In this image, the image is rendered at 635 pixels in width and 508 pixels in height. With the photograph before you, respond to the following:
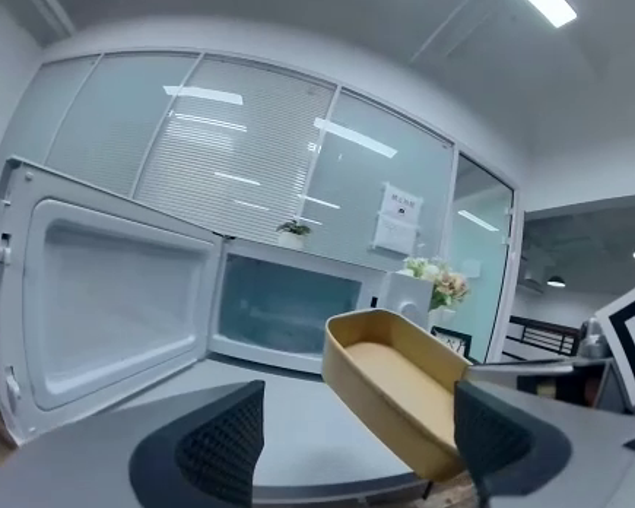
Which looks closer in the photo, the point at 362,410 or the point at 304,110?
the point at 362,410

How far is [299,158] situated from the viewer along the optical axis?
4.649 feet

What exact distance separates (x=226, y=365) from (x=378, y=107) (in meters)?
1.893

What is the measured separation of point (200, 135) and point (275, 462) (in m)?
1.679

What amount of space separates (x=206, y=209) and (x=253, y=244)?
1.063m

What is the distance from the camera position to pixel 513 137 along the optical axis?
1.777 meters

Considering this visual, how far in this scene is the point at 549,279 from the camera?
2.113m

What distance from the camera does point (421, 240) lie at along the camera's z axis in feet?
4.993

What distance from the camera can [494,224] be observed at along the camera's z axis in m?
1.758

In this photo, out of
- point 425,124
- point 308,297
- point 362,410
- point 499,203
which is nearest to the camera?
point 362,410

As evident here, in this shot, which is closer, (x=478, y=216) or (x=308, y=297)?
(x=308, y=297)

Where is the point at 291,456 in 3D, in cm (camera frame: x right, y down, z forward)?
(-4.1, 23.4, 19.9)

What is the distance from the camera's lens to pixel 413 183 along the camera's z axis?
154.4 centimetres

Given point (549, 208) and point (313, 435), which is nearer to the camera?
point (313, 435)

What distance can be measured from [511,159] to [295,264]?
8.814ft

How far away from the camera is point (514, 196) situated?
175.7 centimetres

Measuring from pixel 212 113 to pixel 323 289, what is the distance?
1.549 m

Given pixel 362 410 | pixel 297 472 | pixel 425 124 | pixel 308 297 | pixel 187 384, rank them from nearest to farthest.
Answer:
pixel 362 410, pixel 297 472, pixel 187 384, pixel 308 297, pixel 425 124

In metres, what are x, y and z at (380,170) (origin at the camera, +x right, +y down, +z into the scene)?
(0.433, -0.612, 1.504)

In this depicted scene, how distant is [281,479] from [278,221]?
1.299 meters

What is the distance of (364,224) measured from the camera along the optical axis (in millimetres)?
1460

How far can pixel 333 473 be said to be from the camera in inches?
6.96

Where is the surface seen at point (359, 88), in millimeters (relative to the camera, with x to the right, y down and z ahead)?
(280, -1297, 1508)
